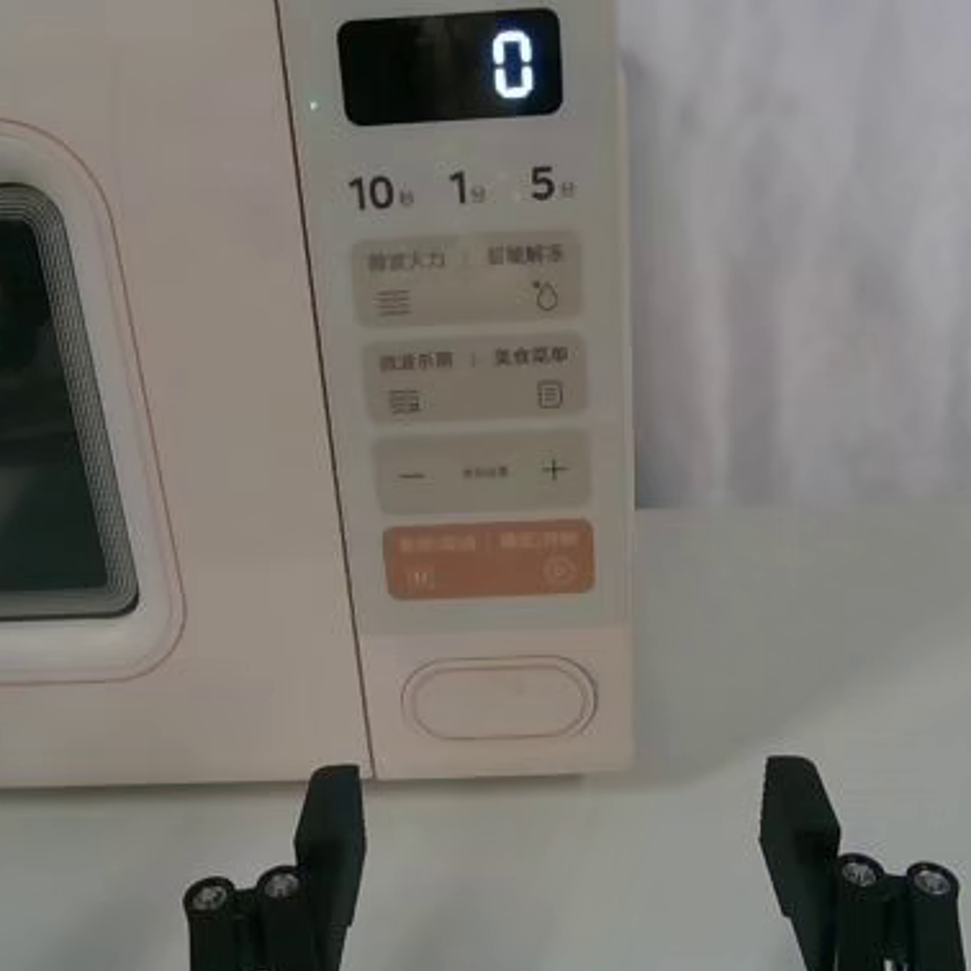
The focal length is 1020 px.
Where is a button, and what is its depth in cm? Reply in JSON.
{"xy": [461, 699], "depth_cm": 30.1}
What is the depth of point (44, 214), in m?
0.258
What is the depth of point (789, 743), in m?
0.340
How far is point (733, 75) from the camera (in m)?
0.538
